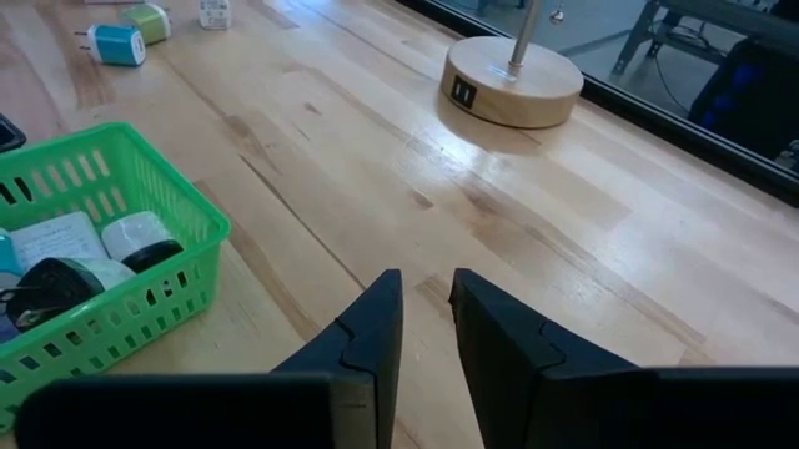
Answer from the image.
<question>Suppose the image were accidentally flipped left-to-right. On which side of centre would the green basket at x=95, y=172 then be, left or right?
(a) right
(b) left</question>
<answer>a</answer>
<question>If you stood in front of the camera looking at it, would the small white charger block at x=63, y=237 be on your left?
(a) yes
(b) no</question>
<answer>b</answer>
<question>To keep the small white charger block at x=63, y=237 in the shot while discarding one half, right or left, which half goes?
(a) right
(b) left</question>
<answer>a</answer>
